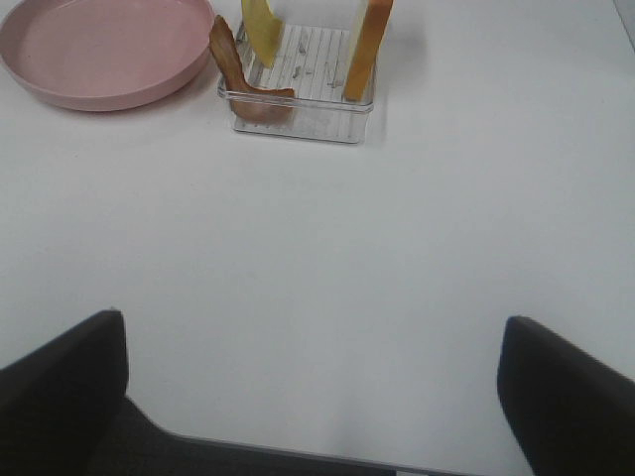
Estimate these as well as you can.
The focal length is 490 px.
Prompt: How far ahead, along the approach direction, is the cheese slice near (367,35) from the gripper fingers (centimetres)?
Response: About 34cm.

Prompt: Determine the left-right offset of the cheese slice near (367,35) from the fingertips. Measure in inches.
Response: 2in right.

